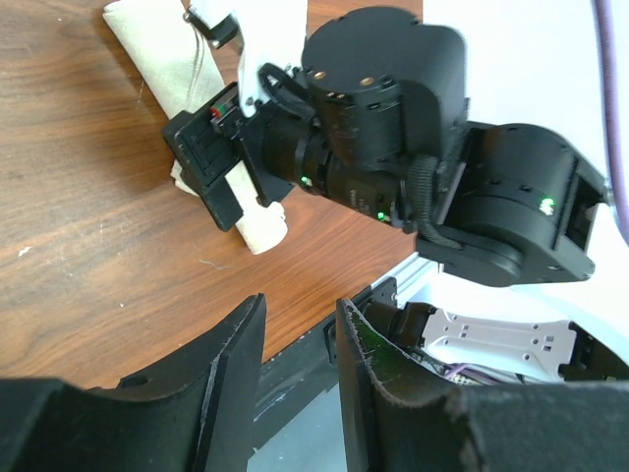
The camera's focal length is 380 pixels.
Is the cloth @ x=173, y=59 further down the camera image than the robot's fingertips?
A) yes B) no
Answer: B)
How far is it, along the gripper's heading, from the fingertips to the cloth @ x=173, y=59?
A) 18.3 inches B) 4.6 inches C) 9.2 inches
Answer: C)
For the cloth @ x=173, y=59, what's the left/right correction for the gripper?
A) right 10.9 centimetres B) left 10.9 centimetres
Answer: B)
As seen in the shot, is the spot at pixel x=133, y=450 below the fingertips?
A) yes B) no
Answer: A)
